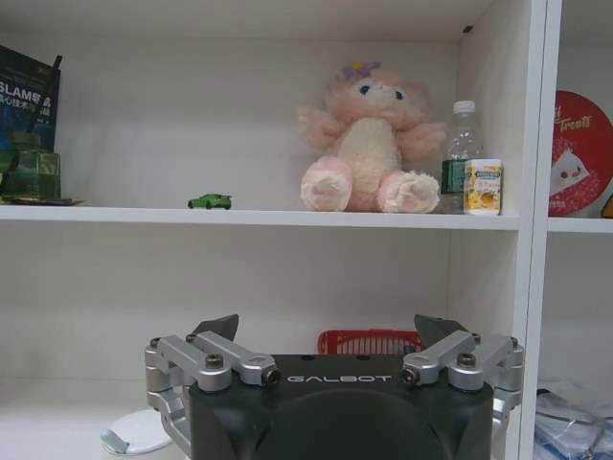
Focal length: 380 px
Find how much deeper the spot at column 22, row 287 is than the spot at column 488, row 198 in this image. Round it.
8 inches
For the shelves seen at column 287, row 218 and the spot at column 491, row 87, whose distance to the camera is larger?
the spot at column 491, row 87
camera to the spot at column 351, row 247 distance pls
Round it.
29 inches
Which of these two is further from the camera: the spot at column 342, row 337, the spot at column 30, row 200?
the spot at column 342, row 337
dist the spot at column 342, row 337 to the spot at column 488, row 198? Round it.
15 inches
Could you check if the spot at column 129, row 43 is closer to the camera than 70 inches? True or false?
true
